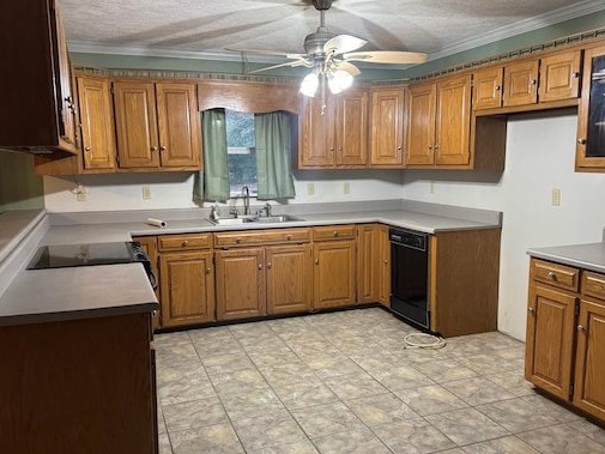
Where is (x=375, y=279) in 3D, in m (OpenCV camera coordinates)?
(0.69, 0.50, 4.88)

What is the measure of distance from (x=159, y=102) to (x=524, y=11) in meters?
2.80

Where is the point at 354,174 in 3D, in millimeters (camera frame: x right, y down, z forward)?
(527, -537, 5343)

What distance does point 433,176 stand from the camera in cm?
503

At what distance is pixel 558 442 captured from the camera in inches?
102

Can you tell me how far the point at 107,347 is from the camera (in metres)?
2.00

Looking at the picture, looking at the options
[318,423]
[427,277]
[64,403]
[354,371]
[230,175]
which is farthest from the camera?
[230,175]

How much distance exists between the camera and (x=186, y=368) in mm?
3601

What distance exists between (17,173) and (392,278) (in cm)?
333

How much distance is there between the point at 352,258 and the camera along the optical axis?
15.8 feet

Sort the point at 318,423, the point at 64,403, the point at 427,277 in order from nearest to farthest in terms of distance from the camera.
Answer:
the point at 64,403 → the point at 318,423 → the point at 427,277

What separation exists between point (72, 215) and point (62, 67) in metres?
2.39

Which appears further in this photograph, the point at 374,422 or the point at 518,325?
the point at 518,325

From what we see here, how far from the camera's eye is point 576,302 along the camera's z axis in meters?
2.78

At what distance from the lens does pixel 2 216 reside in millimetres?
3904

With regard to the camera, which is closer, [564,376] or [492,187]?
[564,376]

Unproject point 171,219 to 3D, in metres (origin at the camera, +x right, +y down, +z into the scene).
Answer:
(-1.18, -0.06, 4.71)

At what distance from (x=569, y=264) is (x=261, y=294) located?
8.36 feet

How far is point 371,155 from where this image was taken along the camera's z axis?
4947 millimetres

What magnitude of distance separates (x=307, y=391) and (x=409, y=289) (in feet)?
5.10

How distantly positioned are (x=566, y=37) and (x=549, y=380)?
211 centimetres

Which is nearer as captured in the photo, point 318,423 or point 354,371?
point 318,423

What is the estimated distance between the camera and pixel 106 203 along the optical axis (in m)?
4.56
